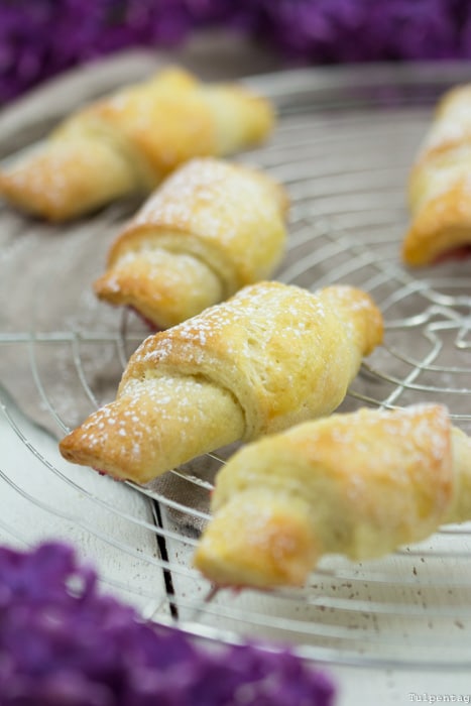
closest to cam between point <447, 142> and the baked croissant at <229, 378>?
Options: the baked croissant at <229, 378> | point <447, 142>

the baked croissant at <229, 378>

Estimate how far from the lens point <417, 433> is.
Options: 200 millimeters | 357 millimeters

357 millimeters

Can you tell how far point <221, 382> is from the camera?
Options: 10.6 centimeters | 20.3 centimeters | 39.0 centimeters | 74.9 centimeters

39.0 centimeters

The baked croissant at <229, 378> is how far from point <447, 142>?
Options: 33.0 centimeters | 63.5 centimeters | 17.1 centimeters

17.1 centimeters

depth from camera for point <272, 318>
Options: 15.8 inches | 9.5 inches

15.8 inches

